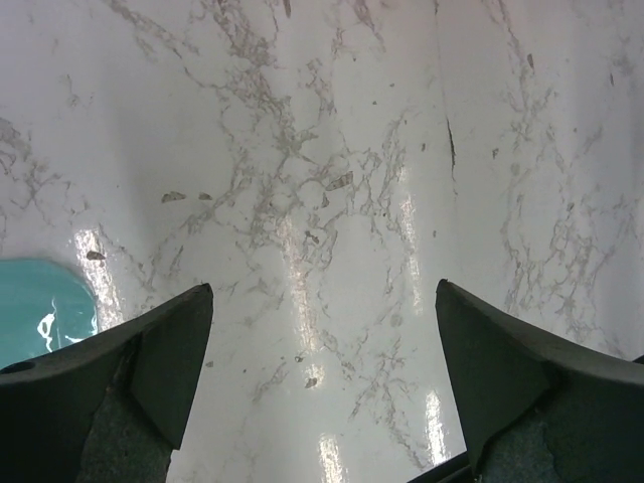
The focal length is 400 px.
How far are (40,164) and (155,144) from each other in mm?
67

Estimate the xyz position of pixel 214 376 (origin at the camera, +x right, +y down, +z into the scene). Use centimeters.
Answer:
(-8.5, 10.1, 29.5)

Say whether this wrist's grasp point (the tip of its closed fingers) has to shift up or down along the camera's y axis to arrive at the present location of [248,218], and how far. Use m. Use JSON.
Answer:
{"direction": "up", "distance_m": 0.036}

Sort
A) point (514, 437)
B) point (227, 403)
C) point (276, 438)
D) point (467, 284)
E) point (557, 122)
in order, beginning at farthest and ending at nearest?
point (557, 122) → point (467, 284) → point (276, 438) → point (227, 403) → point (514, 437)

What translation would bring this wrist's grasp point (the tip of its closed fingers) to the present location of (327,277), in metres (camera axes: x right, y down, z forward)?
(0.001, 0.009, 0.174)

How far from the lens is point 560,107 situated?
0.410 meters

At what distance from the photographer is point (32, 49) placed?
0.752 ft

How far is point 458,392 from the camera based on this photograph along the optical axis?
0.123m

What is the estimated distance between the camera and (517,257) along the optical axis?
1.342ft

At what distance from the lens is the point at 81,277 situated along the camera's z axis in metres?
0.252

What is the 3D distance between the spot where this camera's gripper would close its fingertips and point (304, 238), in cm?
16.4

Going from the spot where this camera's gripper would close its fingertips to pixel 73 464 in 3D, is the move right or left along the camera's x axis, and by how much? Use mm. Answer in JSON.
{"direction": "left", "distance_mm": 44}

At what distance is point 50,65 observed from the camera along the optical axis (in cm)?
23.3

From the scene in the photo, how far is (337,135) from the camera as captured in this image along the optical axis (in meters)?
0.313

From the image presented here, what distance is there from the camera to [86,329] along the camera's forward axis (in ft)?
0.840

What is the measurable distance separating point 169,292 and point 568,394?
0.845 feet

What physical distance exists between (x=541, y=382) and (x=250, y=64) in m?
0.273

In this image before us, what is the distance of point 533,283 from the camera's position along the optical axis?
1.389ft

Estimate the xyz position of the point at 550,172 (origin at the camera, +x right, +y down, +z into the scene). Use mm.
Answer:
(236, -75, 414)

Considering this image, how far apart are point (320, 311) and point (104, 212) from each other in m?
0.173

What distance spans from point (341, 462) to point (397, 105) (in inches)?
12.46

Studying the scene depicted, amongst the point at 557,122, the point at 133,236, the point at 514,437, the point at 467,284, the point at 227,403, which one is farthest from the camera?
the point at 557,122

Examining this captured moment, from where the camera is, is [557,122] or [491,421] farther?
[557,122]

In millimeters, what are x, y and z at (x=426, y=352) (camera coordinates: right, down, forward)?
(93, 104, 374)

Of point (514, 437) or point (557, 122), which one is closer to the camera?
point (514, 437)

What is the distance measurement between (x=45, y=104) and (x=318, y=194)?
18.6 cm

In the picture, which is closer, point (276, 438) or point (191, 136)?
point (191, 136)
